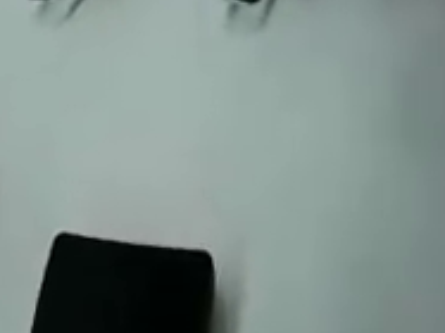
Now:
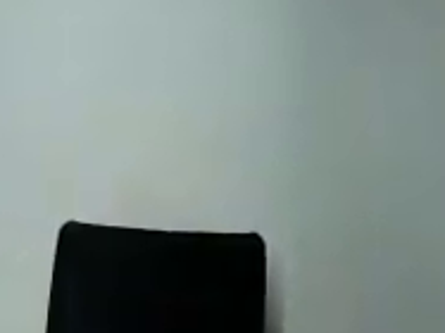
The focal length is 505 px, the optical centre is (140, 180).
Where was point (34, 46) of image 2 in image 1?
[84, 91]
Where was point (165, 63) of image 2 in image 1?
[189, 115]
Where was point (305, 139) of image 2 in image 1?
[298, 188]
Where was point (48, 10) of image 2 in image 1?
[100, 63]
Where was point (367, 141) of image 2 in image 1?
[354, 194]
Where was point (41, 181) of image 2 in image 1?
[77, 200]
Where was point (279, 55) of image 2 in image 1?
[287, 117]
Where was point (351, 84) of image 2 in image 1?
[347, 145]
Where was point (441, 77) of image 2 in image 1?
[434, 144]
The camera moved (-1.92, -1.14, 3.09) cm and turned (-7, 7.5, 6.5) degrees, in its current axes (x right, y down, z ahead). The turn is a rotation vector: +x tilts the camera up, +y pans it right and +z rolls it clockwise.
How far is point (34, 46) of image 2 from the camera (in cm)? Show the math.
Same point in image 1: (84, 91)
Lens distortion: too large to triangulate
Depth by eye ≈ 17.4 cm
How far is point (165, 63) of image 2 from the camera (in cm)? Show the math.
Same point in image 1: (189, 115)
Lens distortion: small
Without the rotation = (189, 115) rotated by (7, -7.5, -6.5) degrees = (112, 50)
Parallax in x = 112 - 165 = -53 px
Pixels from centre = 112 - 140 = -28 px
Depth = (focal length · move right - pixels from centre · move ahead) / parallax = (505 · (-1.92) - (-28) · 3.09) / (-53) = (-969.6 - (-86.52)) / (-53) = -883.08 / (-53) = 16.7 cm
